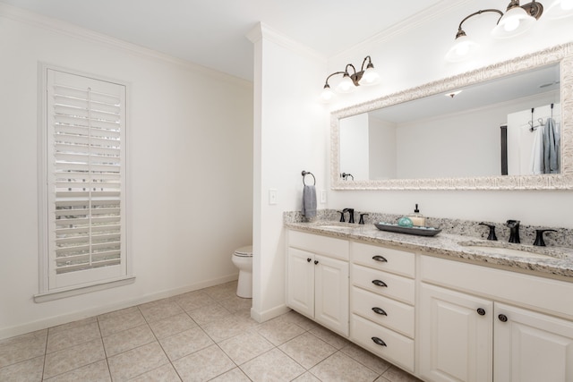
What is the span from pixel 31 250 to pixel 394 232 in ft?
9.39

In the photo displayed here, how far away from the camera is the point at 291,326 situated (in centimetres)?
217

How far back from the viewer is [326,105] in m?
2.75

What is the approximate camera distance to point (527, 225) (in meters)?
1.55

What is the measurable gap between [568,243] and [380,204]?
1153mm

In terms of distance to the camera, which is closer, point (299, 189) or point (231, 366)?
point (231, 366)

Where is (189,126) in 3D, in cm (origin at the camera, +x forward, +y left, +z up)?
(293, 112, 74)

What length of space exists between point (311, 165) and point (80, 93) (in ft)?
7.21

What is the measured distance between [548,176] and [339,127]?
5.30ft

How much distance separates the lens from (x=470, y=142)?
1806 mm

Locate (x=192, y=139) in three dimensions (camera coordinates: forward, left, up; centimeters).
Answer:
(295, 109, 60)

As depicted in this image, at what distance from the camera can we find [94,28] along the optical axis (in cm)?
226

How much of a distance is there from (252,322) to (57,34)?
2.99 meters

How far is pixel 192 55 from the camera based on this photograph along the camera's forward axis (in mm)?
2732

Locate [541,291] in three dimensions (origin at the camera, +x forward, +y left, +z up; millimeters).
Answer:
(1092, -1089, -429)

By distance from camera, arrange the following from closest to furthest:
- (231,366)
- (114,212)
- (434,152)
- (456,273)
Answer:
(456,273) → (231,366) → (434,152) → (114,212)

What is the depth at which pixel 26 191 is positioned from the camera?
2045 mm

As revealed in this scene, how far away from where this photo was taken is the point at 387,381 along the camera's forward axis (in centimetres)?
154

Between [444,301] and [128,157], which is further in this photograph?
[128,157]

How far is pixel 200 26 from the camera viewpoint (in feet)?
7.34

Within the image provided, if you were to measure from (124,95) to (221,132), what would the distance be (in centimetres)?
106

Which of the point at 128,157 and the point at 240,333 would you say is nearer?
the point at 240,333

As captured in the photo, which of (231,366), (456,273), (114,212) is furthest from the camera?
(114,212)
